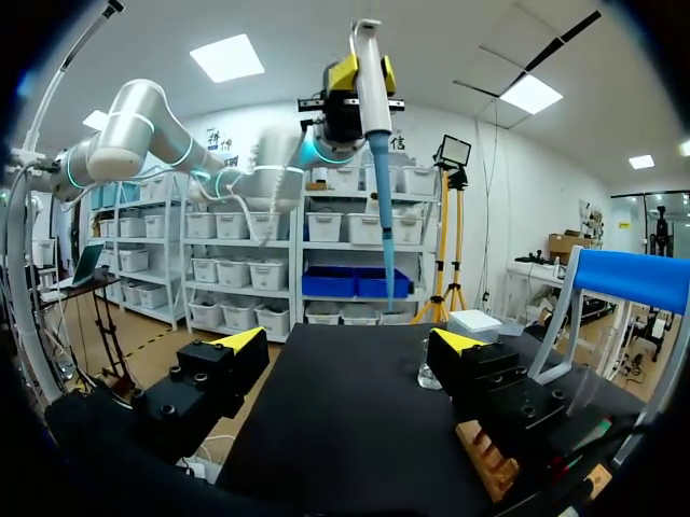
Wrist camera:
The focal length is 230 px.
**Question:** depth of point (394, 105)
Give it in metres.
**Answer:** About 0.25 m

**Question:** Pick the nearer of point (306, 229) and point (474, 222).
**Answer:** Point (306, 229)

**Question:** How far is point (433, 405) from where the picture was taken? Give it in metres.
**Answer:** About 0.29 m

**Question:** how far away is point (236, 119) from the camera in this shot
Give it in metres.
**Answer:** About 2.18 m

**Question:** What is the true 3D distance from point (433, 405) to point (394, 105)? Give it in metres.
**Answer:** About 0.46 m

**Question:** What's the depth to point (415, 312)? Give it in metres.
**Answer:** About 2.22 m

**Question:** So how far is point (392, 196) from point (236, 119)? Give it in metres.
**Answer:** About 2.12 m

